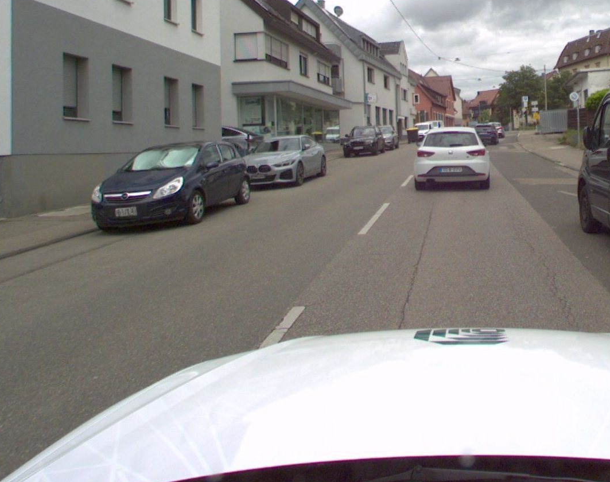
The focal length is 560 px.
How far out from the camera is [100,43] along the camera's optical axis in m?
15.0

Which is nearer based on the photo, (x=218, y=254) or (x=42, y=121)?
(x=218, y=254)

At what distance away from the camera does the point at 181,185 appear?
1048cm

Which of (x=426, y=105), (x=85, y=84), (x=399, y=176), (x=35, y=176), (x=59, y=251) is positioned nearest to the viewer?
(x=59, y=251)

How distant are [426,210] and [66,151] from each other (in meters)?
8.80

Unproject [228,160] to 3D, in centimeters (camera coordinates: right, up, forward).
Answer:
(-151, 167, 1239)

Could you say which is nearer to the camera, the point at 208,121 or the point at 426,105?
the point at 208,121

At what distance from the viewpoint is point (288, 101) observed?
103ft

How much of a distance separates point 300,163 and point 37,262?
8.49m

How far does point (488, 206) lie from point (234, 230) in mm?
4290

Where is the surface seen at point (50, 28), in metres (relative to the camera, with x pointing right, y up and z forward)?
(-5.43, 4.65, 13.36)

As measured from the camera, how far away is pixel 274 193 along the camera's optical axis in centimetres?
1511

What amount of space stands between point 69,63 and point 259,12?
50.0 ft

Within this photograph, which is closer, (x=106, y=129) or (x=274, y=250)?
(x=274, y=250)

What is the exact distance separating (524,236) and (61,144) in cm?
1090

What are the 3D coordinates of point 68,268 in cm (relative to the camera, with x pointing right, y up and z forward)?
(-279, -23, 818)

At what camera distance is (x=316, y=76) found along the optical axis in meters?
36.1

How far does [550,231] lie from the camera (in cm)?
726

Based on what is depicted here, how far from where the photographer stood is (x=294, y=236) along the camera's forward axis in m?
8.32

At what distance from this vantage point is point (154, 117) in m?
17.6

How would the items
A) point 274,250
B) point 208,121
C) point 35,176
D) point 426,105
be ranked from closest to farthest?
point 274,250
point 35,176
point 208,121
point 426,105

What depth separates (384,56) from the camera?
57.2 m

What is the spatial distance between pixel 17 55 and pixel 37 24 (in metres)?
0.84
